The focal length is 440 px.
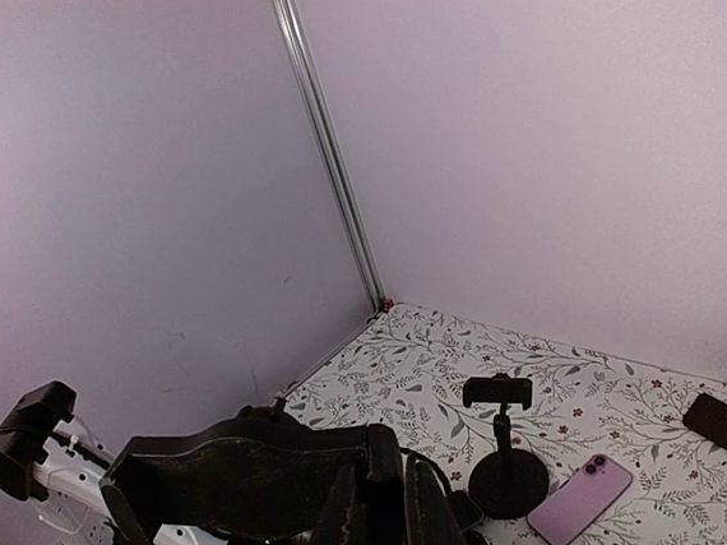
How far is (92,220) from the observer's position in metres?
0.612

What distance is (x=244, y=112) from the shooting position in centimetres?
76.4

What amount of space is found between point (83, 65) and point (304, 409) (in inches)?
28.54

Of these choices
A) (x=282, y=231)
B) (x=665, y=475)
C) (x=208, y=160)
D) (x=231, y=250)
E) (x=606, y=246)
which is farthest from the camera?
(x=282, y=231)

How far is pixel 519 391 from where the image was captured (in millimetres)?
420

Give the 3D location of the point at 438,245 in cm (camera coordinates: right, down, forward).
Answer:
(14.6, -5.2, 84.5)

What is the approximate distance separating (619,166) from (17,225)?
35.03 inches

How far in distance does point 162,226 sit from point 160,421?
14.50 inches

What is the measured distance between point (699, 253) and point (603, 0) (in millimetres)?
359

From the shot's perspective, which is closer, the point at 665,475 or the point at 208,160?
the point at 665,475

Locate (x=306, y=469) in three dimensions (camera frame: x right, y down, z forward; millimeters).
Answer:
(-14, 47, 97)

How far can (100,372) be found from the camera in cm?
65.1

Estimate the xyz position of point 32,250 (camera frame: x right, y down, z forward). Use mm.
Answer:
(-523, -29, 550)

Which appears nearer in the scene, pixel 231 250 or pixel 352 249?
pixel 231 250

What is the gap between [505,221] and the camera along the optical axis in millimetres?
700

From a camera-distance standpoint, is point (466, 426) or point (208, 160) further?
point (208, 160)

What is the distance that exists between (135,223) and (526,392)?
0.640 m

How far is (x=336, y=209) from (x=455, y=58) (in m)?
0.449

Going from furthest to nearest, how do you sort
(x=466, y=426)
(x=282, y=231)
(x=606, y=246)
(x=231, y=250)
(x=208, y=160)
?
(x=282, y=231), (x=231, y=250), (x=208, y=160), (x=466, y=426), (x=606, y=246)

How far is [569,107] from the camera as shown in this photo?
0.518 metres

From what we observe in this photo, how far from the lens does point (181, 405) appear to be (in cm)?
76.8

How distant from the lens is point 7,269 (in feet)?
1.717

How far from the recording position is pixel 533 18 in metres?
0.481
